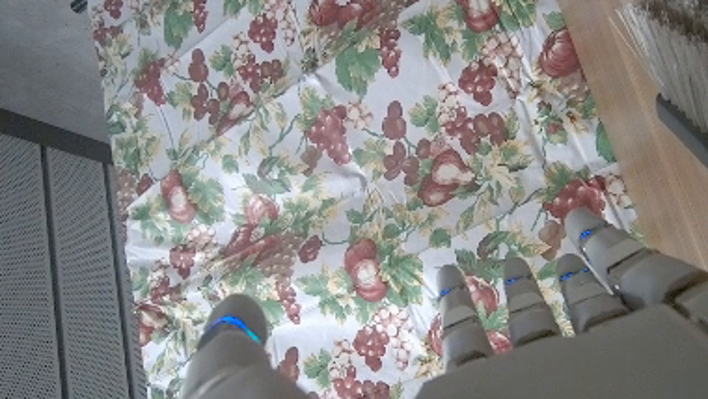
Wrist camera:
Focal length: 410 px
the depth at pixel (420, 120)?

Around 66.1 centimetres

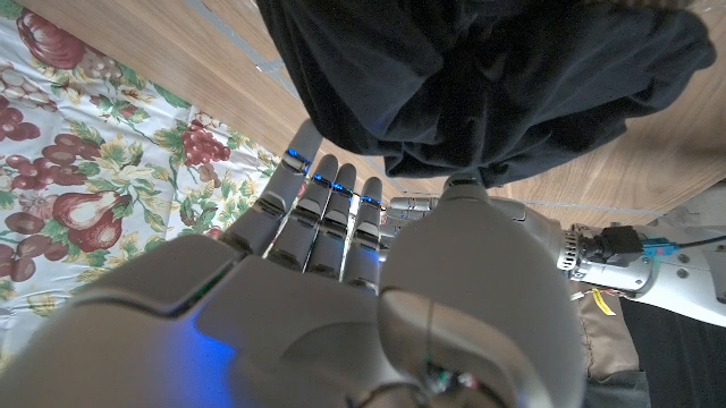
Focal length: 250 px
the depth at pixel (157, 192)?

Around 44.6 centimetres

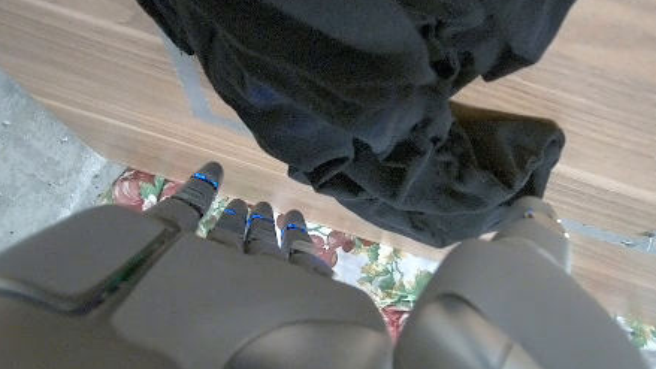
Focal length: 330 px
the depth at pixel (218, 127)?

Around 32.1 centimetres

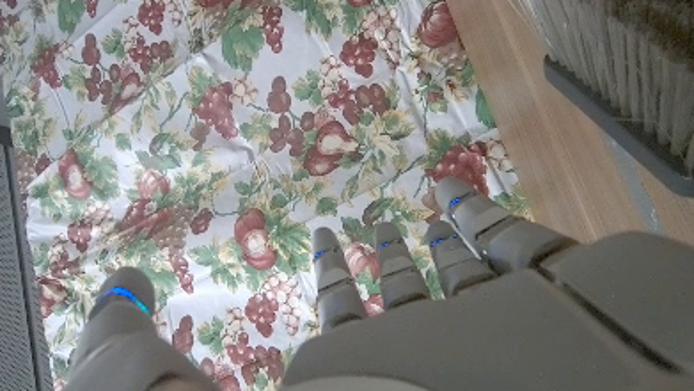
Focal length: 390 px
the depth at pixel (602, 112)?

Around 20.0 centimetres

